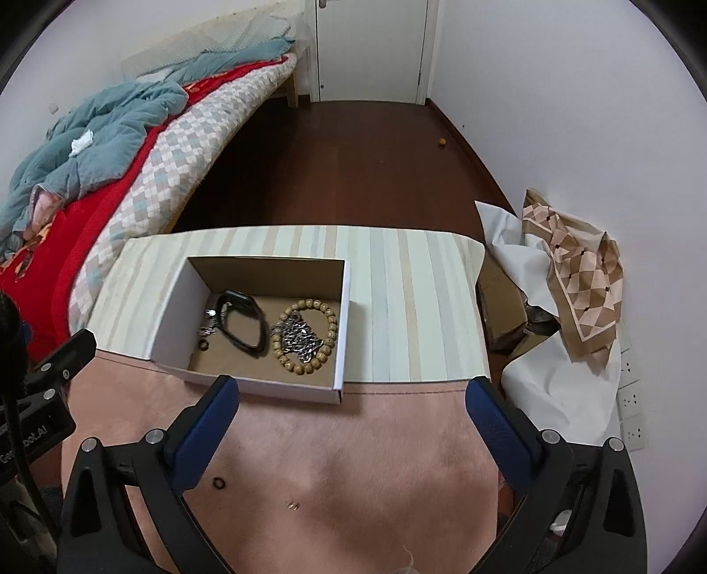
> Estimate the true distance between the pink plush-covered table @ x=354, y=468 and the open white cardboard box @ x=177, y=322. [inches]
~9 in
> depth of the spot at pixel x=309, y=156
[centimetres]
I'd estimate 129 cm.
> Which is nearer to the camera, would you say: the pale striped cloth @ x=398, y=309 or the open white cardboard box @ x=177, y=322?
The closer one is the open white cardboard box.
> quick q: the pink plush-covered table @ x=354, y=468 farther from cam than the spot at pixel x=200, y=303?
No
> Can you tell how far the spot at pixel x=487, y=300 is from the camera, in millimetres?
I'd say 719 mm.
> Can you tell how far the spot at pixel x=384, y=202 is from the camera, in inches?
Its depth is about 43 in.
